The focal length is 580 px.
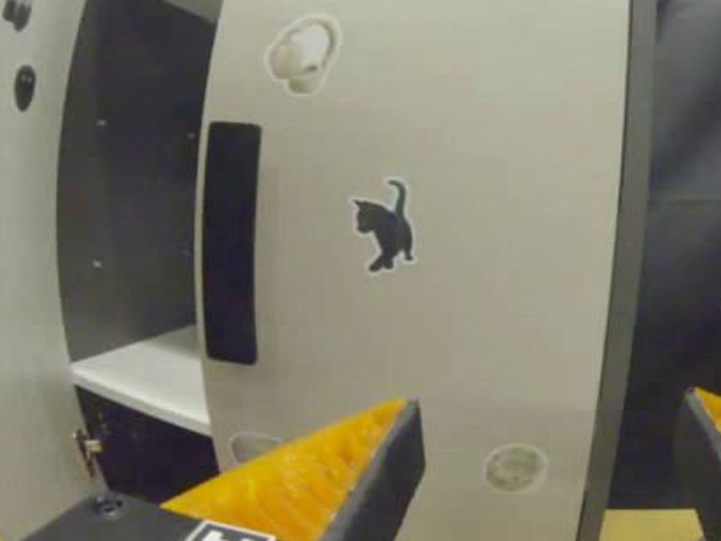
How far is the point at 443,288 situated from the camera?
0.349 metres

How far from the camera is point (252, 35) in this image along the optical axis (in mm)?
347

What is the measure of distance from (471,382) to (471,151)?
17.0 centimetres

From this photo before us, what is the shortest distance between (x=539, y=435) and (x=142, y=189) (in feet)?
1.644

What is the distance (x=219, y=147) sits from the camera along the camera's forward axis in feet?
1.176

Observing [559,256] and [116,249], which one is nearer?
[559,256]

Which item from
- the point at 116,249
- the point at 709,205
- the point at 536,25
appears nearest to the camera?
the point at 536,25

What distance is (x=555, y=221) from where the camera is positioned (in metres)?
0.325

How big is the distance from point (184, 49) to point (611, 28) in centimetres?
50.5

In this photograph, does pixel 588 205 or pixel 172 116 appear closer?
pixel 588 205

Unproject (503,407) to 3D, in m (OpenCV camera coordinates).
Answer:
(0.090, 0.106, 0.359)

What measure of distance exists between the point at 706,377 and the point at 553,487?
0.672 metres

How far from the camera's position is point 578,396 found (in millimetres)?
345

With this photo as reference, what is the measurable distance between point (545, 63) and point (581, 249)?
0.134 meters

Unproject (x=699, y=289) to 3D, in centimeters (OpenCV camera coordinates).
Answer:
(56.3, 5.5, 82.0)

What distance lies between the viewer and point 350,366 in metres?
0.377

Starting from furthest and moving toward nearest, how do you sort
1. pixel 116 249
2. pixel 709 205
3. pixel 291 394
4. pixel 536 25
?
pixel 709 205 → pixel 116 249 → pixel 291 394 → pixel 536 25

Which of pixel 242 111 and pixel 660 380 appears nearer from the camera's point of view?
pixel 242 111

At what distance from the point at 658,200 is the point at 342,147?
68.9cm

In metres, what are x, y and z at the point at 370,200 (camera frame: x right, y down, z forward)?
(0.006, -0.049, 0.348)

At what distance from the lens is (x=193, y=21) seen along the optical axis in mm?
602

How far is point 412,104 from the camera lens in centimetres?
32.9

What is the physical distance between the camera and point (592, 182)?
314 millimetres
